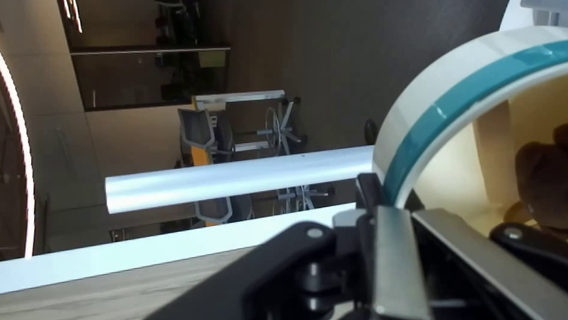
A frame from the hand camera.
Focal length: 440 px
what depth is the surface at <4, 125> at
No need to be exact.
271 in.

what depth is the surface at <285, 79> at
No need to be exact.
202 in.

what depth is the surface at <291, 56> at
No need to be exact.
190 in.

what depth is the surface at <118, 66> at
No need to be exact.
292 in.

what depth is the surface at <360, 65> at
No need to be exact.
130 in.

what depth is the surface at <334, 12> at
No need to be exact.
142 in.

